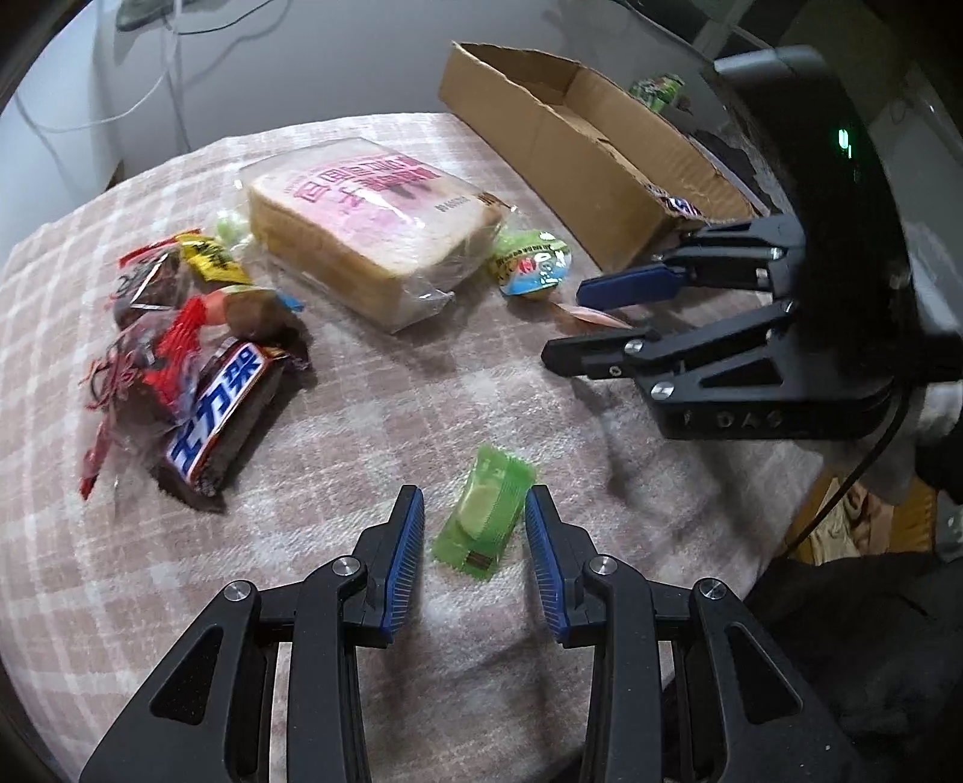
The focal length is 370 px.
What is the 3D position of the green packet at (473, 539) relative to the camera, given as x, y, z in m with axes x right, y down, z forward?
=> (0.000, 0.049, 0.123)
